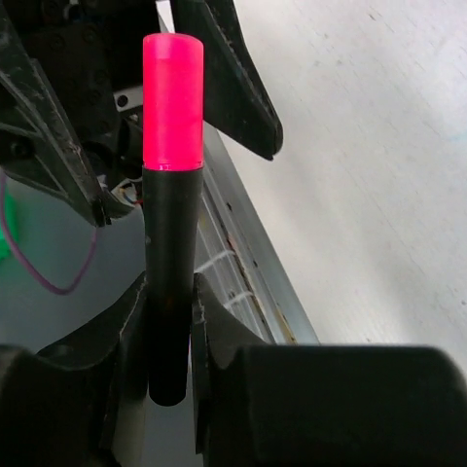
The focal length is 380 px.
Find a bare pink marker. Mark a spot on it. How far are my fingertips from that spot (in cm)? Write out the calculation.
Where the fingertips would meet: pixel (173, 281), depth: about 14.9 cm
Bare pink marker: pixel (173, 60), depth: about 8.9 cm
Forward = object depth - fingertip depth = 8.9 - 14.9 = -6.0 cm
Right of the fingertips: about 0.2 cm
Down from the fingertips: about -5.8 cm
Total distance = sqrt(forward^2 + right^2 + down^2) = sqrt((-6.0)^2 + 0.2^2 + (-5.8)^2) = 8.3 cm
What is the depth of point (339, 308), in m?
0.305
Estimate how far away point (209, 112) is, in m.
0.173
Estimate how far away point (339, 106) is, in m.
0.335
